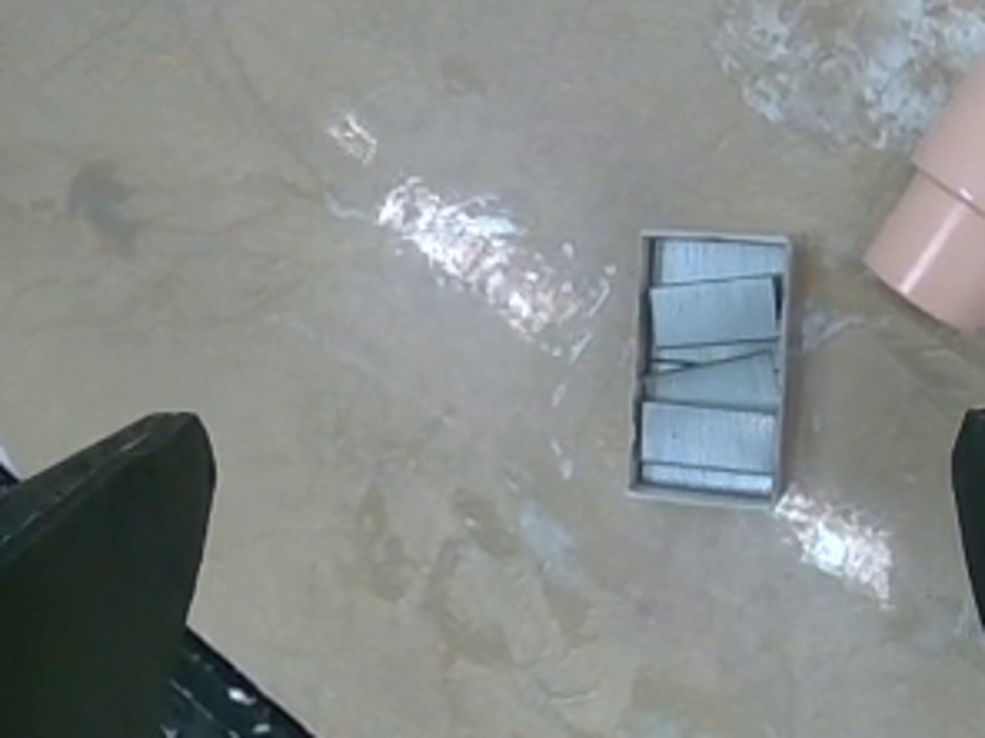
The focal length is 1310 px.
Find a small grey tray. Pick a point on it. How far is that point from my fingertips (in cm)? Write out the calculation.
Where the fingertips would meet: at (576, 444), depth ≈ 14.9 cm
Small grey tray: at (713, 300), depth ≈ 25.6 cm
Forward = object depth − fingertip depth = 25.6 − 14.9 = 10.7 cm
Right of the fingertips ≈ 2.6 cm
Down from the fingertips ≈ -1.5 cm
Distance = √(forward² + right² + down²) = √(10.7² + 2.6² + (-1.5)²) = 11.1 cm
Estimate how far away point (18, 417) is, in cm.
31.8
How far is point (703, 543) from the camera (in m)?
0.27
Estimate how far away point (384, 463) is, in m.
0.29
